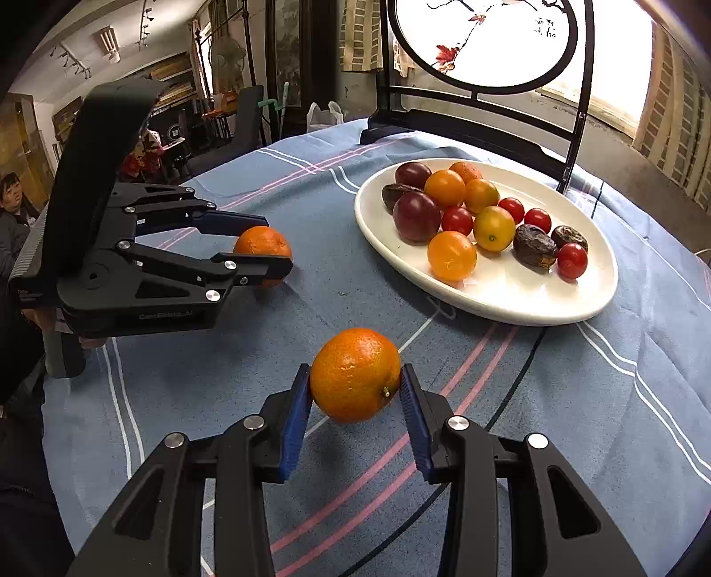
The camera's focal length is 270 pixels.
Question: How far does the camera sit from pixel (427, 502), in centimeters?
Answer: It's about 11 centimeters away.

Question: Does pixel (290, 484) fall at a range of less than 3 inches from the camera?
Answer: No.

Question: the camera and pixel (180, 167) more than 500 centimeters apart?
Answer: No.

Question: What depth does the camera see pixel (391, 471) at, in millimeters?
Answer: Looks like 120 millimeters.

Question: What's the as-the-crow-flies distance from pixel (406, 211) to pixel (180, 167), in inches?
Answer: Somewhere around 137 inches.

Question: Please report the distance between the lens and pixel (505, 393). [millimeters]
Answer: 138 millimeters, roughly.

